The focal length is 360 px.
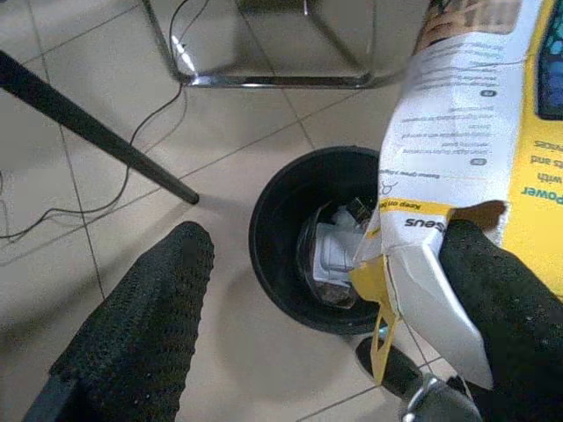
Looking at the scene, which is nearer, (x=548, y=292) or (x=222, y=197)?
(x=548, y=292)

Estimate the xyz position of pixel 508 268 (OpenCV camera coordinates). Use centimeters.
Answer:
(4.4, 1.2, 7.0)

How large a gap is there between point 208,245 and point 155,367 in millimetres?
39

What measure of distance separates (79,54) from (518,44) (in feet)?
3.603

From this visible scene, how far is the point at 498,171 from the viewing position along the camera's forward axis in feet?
0.313

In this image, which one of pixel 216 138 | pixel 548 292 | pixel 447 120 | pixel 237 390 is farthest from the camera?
pixel 216 138

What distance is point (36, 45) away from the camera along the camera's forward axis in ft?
3.221

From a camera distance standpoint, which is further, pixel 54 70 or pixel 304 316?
pixel 54 70

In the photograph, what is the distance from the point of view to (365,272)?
125mm

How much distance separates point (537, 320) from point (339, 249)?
0.586 meters

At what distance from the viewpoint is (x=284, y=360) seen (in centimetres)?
68.0

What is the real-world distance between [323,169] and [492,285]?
47.6cm

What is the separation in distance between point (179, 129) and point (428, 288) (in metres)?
0.851

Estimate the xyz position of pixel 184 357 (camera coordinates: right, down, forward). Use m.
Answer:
(-0.023, 0.033, 0.080)

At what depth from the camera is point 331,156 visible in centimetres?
50.8

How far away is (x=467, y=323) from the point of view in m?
0.070

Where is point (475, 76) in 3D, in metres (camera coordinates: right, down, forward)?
(0.061, -0.043, 0.116)

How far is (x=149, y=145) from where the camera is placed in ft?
2.802

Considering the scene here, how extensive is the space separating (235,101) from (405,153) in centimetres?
79.6

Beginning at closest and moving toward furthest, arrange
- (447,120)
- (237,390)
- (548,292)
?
(548,292) → (447,120) → (237,390)

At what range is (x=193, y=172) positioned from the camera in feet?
2.690

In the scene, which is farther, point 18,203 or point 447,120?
point 18,203

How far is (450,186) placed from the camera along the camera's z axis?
0.313ft
